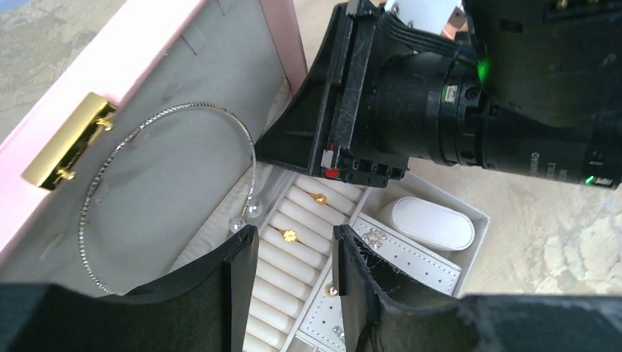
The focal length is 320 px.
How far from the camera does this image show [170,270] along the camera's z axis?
0.234 m

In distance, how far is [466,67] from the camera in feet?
0.437

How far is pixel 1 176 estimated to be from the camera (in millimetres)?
93

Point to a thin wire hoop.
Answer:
[158, 117]

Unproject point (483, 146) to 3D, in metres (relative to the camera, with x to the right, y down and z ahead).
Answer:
(0.073, -0.014, 0.137)

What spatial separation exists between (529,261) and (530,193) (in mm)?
77

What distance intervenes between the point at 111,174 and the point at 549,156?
17.5 cm

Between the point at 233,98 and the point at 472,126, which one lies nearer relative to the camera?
the point at 472,126

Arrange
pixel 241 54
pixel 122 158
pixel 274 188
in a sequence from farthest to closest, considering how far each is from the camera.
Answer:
pixel 274 188, pixel 241 54, pixel 122 158

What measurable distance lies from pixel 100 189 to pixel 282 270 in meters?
0.163

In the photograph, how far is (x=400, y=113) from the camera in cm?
15.2

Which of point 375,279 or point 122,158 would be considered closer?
point 375,279

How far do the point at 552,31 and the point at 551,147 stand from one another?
6.3 centimetres

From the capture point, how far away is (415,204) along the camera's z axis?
0.264 meters

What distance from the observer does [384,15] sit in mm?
157

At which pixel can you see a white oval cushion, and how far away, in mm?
(429, 224), 259 mm

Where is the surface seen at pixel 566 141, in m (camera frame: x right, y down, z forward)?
(0.092, -0.014, 0.115)

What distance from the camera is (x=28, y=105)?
34.9 centimetres

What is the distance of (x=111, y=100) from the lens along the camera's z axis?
0.098 m
